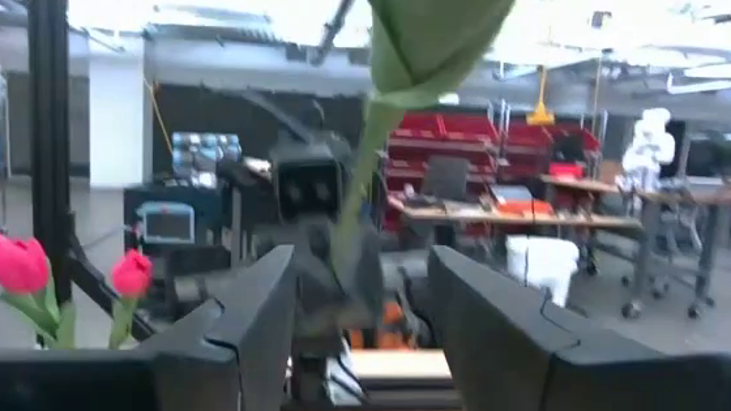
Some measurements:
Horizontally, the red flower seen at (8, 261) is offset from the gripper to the left.
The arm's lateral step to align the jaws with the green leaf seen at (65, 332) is 0.253 m left.
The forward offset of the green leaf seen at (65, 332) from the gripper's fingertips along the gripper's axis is 0.226 m.
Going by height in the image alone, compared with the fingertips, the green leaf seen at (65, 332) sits lower.
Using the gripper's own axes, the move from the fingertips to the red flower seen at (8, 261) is 0.263 m left, 0.116 m down and 0.197 m forward.
